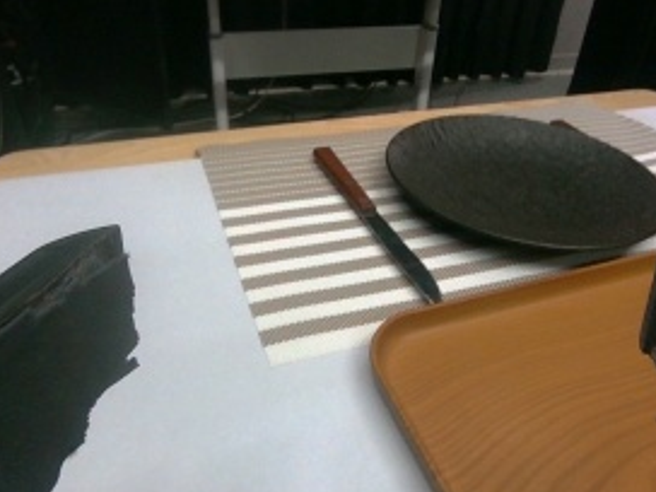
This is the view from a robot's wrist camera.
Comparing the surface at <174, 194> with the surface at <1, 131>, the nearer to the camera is the surface at <174, 194>.
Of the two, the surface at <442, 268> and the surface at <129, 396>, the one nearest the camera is the surface at <129, 396>.
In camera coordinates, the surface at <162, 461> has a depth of 21.9 cm.
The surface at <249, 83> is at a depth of 220.7 cm.
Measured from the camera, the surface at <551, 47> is 244.1 cm away.
